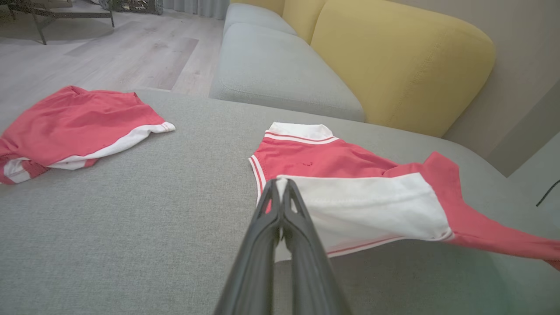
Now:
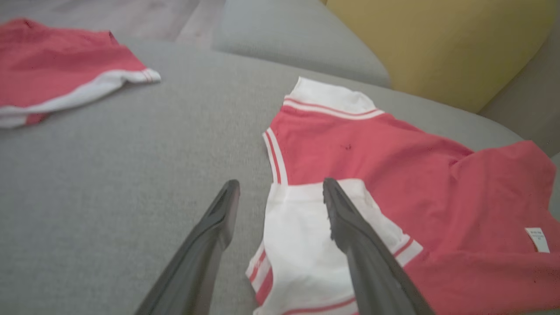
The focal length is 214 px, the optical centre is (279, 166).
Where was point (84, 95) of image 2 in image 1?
[123, 144]
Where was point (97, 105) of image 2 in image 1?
[132, 151]
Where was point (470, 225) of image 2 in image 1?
hidden
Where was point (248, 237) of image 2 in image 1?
[238, 238]
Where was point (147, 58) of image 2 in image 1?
[162, 111]
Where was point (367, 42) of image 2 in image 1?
[345, 78]
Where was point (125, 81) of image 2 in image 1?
[150, 132]
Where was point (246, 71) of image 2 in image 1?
[238, 117]
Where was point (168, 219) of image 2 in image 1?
[186, 227]
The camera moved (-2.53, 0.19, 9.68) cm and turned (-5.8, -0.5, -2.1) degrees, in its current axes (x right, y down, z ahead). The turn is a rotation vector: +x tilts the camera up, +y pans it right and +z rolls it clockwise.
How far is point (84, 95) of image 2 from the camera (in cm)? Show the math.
Same point in image 1: (123, 144)
Lens distortion: too large to triangulate
Depth by eye ≈ 21.9 cm
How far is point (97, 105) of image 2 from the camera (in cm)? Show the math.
Same point in image 1: (132, 151)
Lens distortion: too large to triangulate
Depth by eye ≈ 22.4 cm
